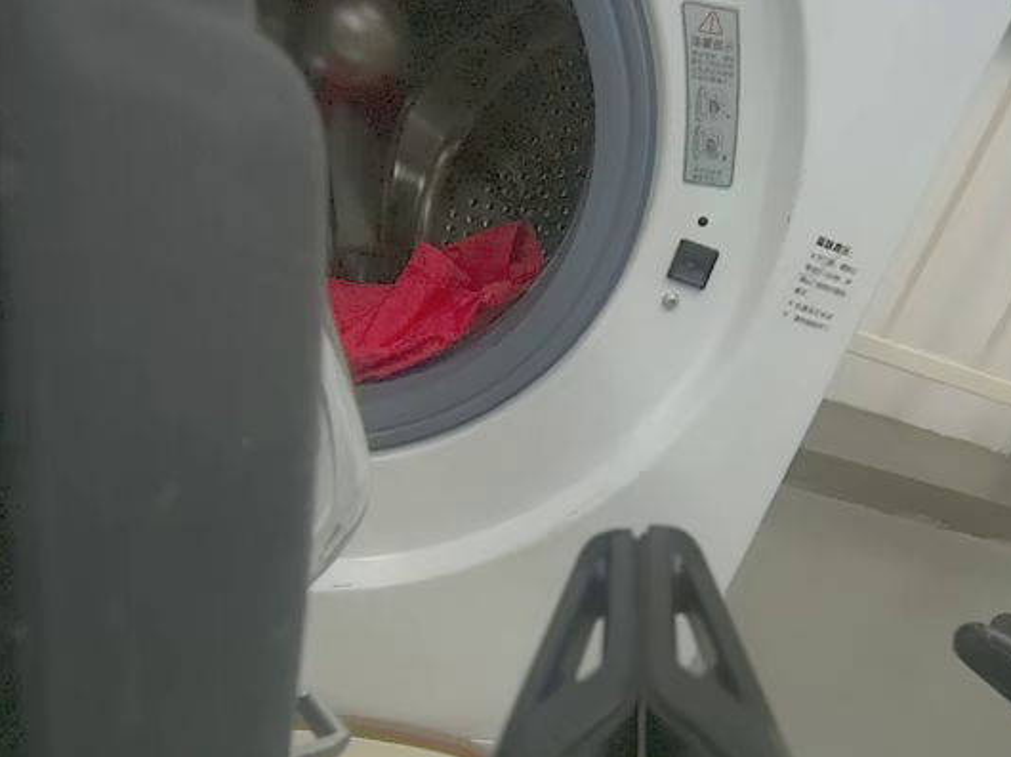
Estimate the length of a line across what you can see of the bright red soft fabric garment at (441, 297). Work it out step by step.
Physical span: about 6.0 cm
Edge pixels: (421, 245), (458, 341)
Span in pixels = sqrt((458 - 421)^2 + (341 - 245)^2) = 103 px
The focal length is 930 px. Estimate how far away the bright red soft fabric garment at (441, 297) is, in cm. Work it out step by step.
Distance = focal length * physical span / span in pixels = 930 * 6.0 / 103 = 54.2 cm
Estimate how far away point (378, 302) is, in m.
0.530
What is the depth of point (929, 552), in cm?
127.7
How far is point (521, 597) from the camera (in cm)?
51.3
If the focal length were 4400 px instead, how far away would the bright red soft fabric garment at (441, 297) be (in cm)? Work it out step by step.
Distance = focal length * physical span / span in pixels = 4400 * 6.0 / 103 = 256.3 cm
